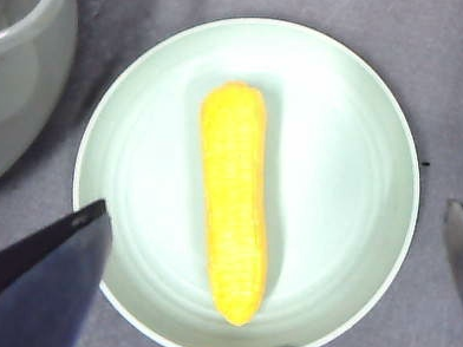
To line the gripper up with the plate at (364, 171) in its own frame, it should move 2.1 inches right and 3.2 inches down.
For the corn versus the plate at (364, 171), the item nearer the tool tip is the corn.
